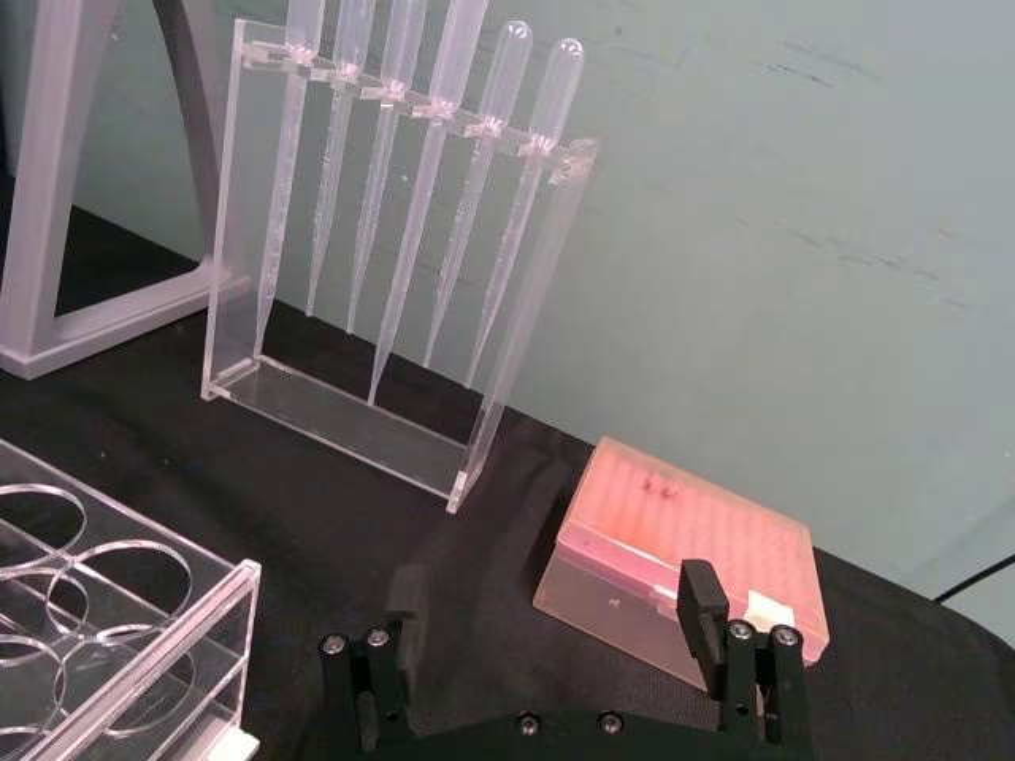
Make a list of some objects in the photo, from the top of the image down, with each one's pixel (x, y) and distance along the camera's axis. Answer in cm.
- clear plastic pipette: [411, 35]; 25.7 cm
- white plastic frame: [72, 37]; 27.0 cm
- clear plastic pipette: [455, 40]; 25.0 cm
- clear plastic pipette: [513, 49]; 24.4 cm
- clear plastic pipette: [563, 70]; 23.6 cm
- clear plastic pipette: [343, 103]; 27.6 cm
- clear acrylic pipette rack: [260, 133]; 28.6 cm
- clear plastic pipette: [278, 197]; 30.2 cm
- pink pipette tip box: [627, 530]; 27.9 cm

